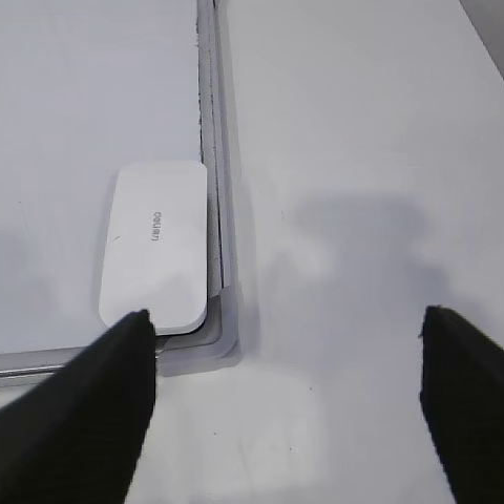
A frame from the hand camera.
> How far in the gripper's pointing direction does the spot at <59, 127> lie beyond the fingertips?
Approximately 33.1 centimeters.
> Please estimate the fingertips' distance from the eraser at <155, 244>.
The eraser at <155, 244> is 22.2 centimeters away.
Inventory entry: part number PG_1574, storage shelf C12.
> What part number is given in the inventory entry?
The part number is PG_1574.
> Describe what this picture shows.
A rounded rectangular object with small lettering rests near the corner of a framed board on a pale surface, with two gripper fingers at the bottom edge.
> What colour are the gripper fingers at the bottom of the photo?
Black
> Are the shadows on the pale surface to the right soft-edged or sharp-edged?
The shadows are soft-edged.
